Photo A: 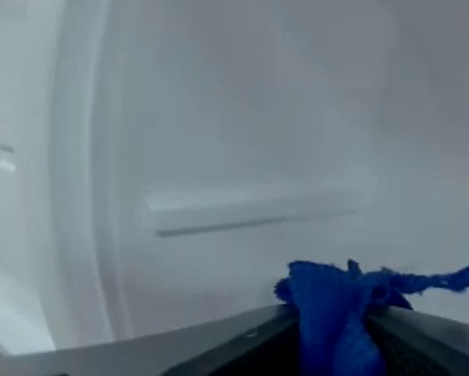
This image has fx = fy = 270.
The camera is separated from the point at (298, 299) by 96 mm.
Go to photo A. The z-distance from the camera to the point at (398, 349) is 66 mm.
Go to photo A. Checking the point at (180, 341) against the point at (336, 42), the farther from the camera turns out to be the point at (336, 42).
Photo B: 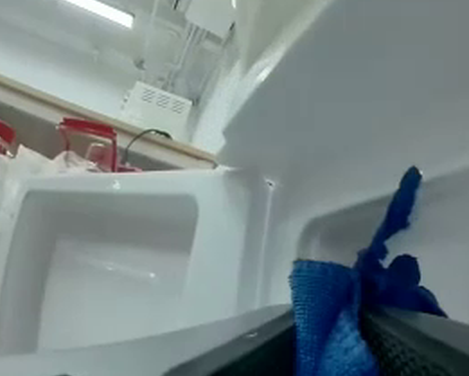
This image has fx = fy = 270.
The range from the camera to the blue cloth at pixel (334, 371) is 81 mm.
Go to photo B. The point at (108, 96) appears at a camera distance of 4085 mm.
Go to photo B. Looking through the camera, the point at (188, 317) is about 138 mm away.
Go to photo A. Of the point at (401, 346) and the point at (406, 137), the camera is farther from the point at (406, 137).
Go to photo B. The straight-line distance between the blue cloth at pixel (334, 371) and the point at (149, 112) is 1178 mm.
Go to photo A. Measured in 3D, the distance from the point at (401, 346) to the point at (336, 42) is 174 mm.
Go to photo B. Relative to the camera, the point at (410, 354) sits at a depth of 61 mm.
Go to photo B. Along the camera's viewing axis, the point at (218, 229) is 148 mm out.
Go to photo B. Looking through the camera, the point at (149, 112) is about 1137 mm away.
